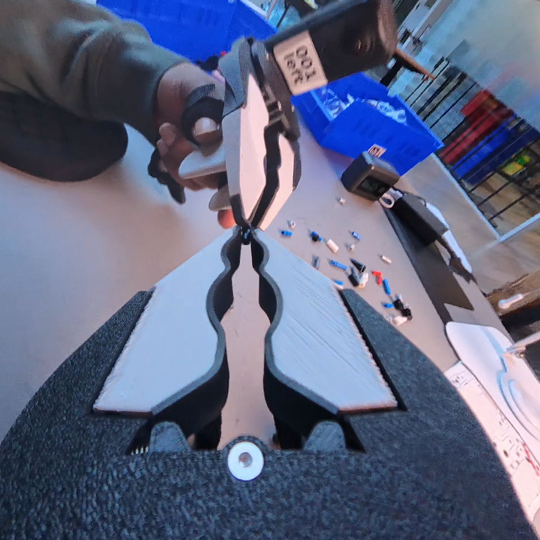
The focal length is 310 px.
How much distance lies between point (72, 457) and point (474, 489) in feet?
0.23

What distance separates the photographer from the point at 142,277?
0.785 ft

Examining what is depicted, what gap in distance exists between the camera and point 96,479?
0.05 m

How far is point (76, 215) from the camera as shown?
0.24 metres

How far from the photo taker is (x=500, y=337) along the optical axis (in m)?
0.51

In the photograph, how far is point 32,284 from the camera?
0.19 meters

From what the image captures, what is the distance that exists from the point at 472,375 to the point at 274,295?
1.307ft

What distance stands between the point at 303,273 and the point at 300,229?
0.30 metres

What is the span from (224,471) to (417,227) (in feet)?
2.02

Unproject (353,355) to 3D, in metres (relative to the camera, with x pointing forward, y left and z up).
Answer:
(0.077, -0.020, -0.021)

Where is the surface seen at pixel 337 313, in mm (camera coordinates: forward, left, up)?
(89, -19, -12)

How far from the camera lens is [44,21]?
0.22m

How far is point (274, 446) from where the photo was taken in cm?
21.9

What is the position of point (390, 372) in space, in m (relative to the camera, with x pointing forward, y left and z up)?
(0.074, -0.027, -0.023)

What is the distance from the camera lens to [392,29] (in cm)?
20.1

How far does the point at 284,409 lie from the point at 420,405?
2.9cm

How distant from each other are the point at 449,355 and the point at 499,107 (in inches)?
202.92

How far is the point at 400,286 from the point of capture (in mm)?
447
